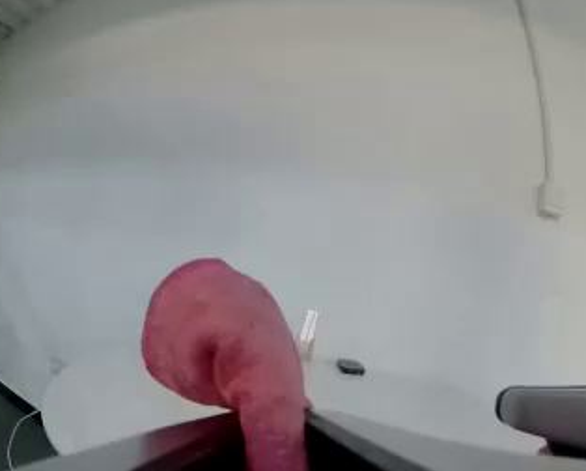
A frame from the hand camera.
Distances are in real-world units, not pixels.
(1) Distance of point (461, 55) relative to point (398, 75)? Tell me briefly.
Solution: Around 0.235m, point to point.
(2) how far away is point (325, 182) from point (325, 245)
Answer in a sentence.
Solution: The distance is about 0.181m.
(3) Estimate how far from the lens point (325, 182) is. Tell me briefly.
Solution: 0.802m or so.
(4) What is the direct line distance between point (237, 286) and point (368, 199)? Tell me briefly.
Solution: Roughly 0.716m in a straight line.
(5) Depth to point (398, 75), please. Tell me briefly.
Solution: 0.806m, roughly.
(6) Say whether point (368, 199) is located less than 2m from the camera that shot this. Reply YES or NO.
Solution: YES
